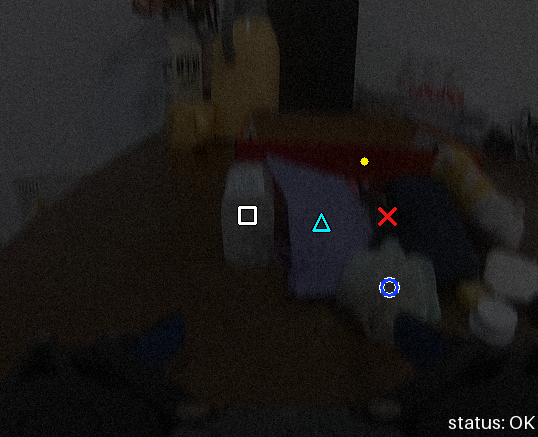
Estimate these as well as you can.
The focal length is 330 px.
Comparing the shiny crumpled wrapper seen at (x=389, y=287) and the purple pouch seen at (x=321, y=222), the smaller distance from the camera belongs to the shiny crumpled wrapper.
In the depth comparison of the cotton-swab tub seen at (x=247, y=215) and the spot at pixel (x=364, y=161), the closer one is the cotton-swab tub seen at (x=247, y=215).
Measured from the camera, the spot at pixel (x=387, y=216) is 31.0cm away.
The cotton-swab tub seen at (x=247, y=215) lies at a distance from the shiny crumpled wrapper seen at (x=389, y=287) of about 11.9cm.
